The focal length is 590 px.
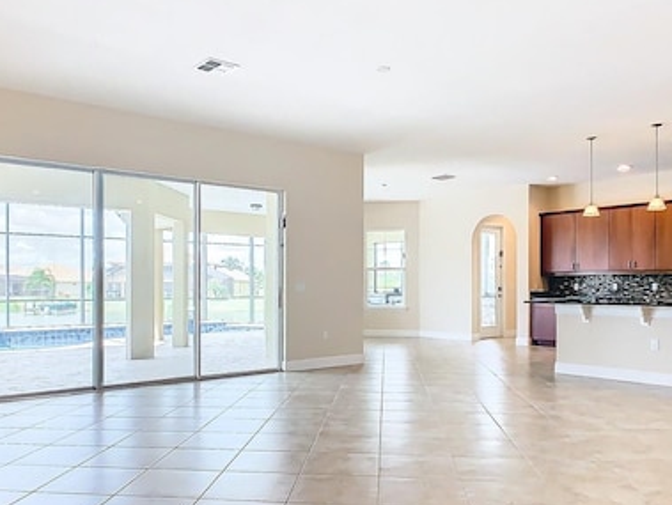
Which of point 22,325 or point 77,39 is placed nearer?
point 77,39

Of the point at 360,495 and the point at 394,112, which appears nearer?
the point at 360,495

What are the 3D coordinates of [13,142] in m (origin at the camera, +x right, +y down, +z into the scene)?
(-3.07, -1.04, 5.56)

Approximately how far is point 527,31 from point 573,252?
7235 mm

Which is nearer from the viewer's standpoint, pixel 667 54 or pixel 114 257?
pixel 667 54

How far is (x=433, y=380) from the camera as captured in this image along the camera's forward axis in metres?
6.93

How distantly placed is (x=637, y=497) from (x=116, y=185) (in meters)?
5.53

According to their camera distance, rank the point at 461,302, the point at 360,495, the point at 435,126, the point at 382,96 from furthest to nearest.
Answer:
the point at 461,302 → the point at 435,126 → the point at 382,96 → the point at 360,495

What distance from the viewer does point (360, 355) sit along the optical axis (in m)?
8.44

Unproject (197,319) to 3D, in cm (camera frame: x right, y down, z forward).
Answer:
(-164, 80, 688)

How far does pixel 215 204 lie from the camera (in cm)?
723

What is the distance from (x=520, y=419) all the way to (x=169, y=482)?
9.88 ft

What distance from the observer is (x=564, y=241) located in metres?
10.9

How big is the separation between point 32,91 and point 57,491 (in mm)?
4024

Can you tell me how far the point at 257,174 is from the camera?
7.40 m

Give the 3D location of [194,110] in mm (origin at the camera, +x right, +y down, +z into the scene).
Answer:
(-1497, -1478, 6256)

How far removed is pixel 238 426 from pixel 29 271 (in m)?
3.00

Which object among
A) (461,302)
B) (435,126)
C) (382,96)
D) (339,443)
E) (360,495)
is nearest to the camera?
(360,495)

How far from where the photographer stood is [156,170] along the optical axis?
21.5 feet

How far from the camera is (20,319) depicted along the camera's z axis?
6.09 meters

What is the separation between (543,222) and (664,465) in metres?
7.92

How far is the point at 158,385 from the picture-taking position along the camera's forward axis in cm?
642

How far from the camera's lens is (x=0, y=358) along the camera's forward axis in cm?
765
